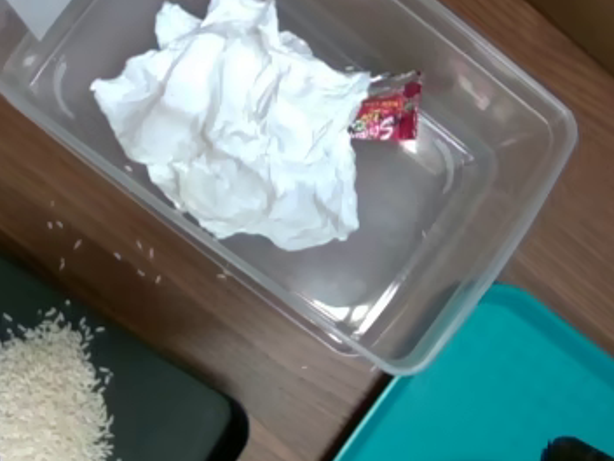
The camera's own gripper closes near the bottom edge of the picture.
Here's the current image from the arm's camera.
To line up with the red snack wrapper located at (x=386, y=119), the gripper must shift right.
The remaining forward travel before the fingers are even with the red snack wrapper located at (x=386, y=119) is 328 mm.
